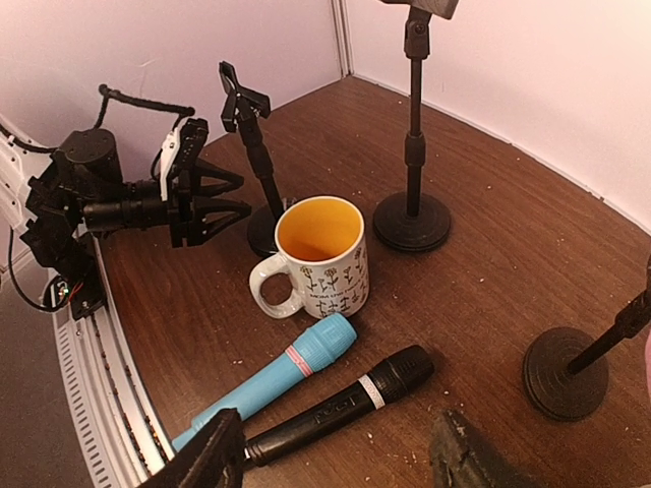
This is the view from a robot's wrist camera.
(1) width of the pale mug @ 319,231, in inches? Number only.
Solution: 3.7
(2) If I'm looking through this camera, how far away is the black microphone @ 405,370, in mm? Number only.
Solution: 309
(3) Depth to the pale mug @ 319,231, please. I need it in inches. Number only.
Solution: 15.0
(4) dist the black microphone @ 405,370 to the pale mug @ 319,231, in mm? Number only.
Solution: 173
